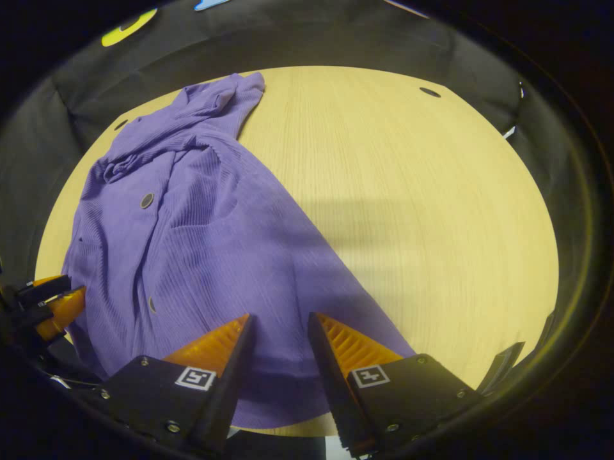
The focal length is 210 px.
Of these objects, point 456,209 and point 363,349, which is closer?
point 363,349

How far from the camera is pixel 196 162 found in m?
0.16

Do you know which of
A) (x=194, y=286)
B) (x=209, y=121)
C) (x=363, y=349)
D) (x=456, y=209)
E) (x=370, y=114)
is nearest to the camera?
(x=363, y=349)

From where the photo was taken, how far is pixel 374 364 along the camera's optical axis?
0.253 ft

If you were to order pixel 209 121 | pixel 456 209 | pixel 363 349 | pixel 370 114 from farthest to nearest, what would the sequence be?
1. pixel 370 114
2. pixel 209 121
3. pixel 456 209
4. pixel 363 349

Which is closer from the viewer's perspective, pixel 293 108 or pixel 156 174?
pixel 156 174

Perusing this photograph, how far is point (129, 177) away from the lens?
0.20 meters

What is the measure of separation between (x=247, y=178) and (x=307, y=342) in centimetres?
15.6

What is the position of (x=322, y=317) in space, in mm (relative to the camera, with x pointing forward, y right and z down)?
(126, 11, 66)

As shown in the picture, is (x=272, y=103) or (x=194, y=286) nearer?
(x=194, y=286)

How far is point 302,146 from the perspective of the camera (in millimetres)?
213

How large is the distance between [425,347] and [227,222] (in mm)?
200

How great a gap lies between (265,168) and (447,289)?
200mm

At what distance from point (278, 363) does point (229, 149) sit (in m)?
0.21

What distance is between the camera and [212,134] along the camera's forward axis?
18.5 centimetres

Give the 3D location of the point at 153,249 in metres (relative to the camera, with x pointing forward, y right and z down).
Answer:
(0.148, -0.140, 0.020)

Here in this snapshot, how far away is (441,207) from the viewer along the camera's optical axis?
172mm

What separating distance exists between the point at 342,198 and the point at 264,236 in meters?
0.08

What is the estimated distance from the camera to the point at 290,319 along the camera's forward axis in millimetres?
129

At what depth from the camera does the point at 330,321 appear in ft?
0.40

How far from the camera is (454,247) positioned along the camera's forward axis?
15.3 cm

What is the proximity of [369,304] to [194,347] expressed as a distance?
120 mm

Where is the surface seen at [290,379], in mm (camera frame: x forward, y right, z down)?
(109, -8, 121)
